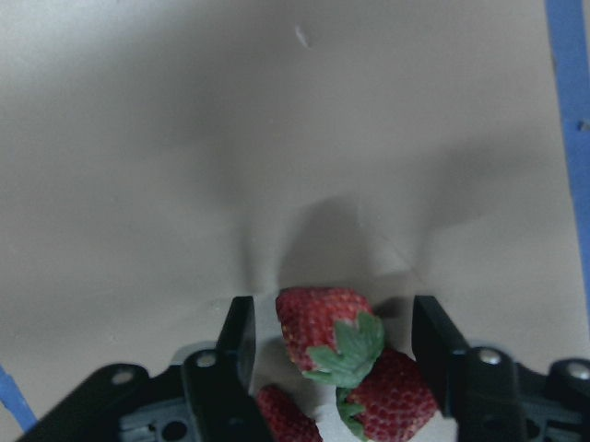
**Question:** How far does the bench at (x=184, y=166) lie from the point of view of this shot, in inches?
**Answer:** 5.7 in.

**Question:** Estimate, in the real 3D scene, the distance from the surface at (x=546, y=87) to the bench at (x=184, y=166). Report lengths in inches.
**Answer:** 4.6 in.

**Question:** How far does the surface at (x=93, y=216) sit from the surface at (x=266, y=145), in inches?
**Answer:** 2.7 in.

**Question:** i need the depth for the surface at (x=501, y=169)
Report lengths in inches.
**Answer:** 5.5 in.

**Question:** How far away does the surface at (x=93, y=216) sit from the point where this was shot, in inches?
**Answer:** 6.1 in.

